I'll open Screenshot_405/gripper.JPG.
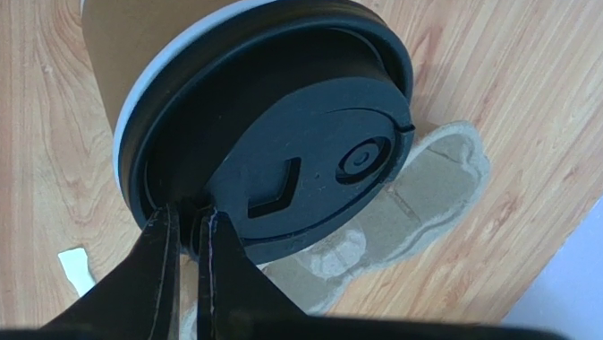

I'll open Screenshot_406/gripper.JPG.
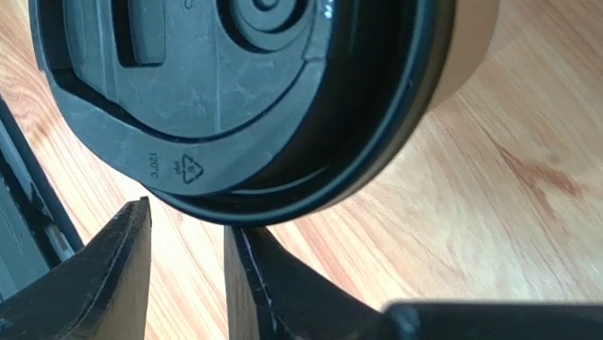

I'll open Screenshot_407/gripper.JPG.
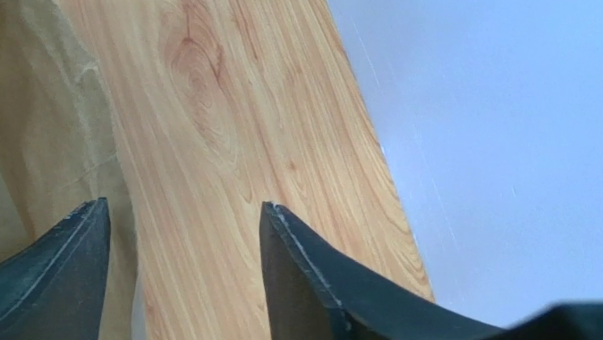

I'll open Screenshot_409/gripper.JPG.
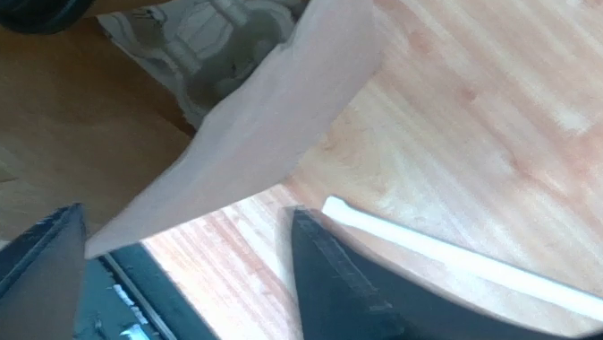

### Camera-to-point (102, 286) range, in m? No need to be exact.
0.47 m

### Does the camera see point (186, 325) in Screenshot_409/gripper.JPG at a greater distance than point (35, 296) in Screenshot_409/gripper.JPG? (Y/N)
Y

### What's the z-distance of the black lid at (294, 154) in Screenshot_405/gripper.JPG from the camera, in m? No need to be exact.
0.15 m

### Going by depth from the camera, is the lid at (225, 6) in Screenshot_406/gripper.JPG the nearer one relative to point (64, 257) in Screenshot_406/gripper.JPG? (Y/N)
Y

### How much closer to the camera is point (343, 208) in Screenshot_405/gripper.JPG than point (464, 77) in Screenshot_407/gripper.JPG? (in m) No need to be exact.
0.29 m

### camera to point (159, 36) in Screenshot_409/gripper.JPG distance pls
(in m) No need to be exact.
0.41 m

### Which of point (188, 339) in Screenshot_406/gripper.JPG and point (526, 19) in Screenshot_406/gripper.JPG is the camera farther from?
point (188, 339) in Screenshot_406/gripper.JPG

